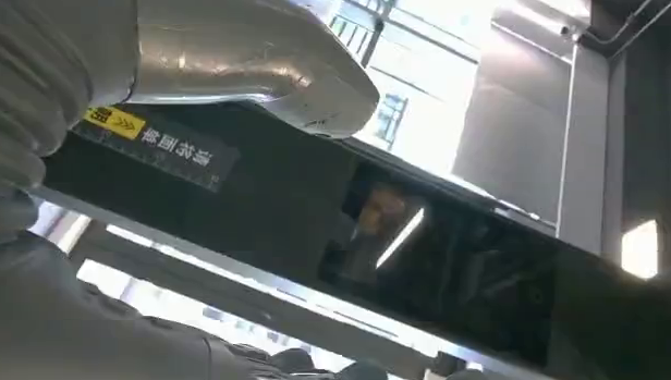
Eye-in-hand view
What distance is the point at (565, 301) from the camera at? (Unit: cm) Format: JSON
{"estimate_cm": 44.4}
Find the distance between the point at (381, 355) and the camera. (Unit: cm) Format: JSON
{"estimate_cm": 283.8}
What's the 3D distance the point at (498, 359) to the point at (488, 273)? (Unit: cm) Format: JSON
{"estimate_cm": 8.0}
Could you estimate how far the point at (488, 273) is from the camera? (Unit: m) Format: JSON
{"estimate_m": 0.440}
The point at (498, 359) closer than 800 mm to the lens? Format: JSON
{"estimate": true}
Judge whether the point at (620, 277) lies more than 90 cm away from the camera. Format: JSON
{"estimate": false}
